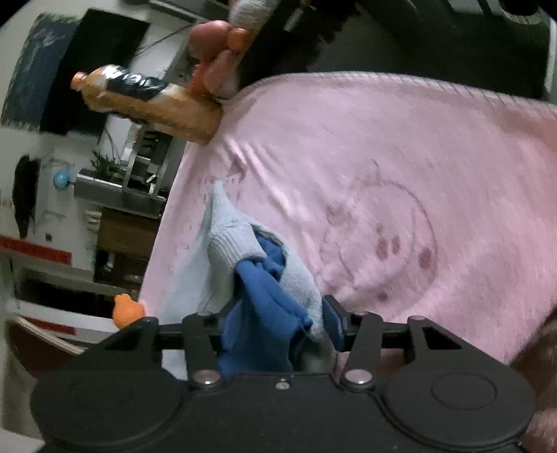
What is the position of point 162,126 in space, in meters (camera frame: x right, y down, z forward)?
(-0.201, -0.190, 0.364)

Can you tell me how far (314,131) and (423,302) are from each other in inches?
6.17

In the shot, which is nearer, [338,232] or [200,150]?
[338,232]

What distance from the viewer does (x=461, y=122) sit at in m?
0.10

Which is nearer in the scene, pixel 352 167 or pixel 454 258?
pixel 454 258

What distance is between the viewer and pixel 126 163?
1941mm

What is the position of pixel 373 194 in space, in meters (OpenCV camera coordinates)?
(0.053, -0.028, 0.147)

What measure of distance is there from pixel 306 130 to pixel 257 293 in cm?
14.9

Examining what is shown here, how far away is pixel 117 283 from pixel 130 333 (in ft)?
9.36

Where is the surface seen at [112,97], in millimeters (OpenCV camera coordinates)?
(-268, -225, 289)

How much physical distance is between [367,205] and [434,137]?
0.06 m

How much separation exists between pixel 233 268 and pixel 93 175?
244.3 cm

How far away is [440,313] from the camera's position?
0.10 m

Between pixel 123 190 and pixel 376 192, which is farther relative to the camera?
pixel 123 190

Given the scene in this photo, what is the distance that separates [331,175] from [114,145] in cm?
244.4

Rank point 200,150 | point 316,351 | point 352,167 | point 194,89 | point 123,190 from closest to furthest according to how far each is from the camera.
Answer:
1. point 316,351
2. point 352,167
3. point 194,89
4. point 200,150
5. point 123,190

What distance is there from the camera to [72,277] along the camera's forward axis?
2505 mm

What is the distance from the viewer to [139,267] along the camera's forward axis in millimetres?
2333

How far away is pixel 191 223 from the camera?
1.319 ft

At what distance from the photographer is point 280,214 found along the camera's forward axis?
21.6 centimetres

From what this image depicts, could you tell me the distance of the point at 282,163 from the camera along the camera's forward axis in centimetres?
23.0

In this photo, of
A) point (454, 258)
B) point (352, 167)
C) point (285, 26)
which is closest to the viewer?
point (454, 258)

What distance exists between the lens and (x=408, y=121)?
13.3cm
